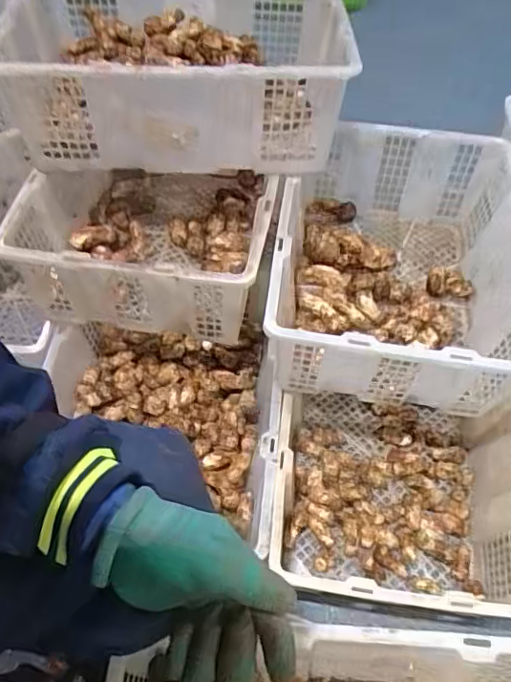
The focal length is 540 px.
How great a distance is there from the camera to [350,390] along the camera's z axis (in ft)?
2.424

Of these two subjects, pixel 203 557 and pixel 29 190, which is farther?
pixel 29 190

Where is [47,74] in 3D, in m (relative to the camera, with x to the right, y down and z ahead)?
(-0.253, -0.323, 0.663)

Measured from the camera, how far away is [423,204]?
0.964m

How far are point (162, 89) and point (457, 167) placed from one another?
509mm

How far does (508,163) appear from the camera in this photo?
0.879m

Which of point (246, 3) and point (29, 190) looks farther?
point (246, 3)

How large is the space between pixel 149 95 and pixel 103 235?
255 mm

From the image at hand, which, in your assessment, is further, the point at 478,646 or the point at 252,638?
the point at 478,646

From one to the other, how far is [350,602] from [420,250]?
1.927 ft

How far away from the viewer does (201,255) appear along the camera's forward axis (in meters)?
0.888

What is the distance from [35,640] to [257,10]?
910mm

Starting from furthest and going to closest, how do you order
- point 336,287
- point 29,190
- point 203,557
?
point 336,287 > point 29,190 > point 203,557

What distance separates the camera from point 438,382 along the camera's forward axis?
689 mm

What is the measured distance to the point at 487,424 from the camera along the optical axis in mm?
863

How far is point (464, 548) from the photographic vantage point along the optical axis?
0.798 m

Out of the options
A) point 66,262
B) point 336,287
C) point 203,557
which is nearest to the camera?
point 203,557

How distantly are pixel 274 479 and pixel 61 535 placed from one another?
411 mm

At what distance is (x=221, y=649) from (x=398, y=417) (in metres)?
0.645

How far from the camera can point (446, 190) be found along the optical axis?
0.940m

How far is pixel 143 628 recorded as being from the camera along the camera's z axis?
41.4 centimetres

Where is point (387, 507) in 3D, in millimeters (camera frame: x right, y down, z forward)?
(206, 261, 834)

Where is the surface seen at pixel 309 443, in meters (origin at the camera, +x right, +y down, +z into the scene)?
(0.090, 0.171, 0.886)
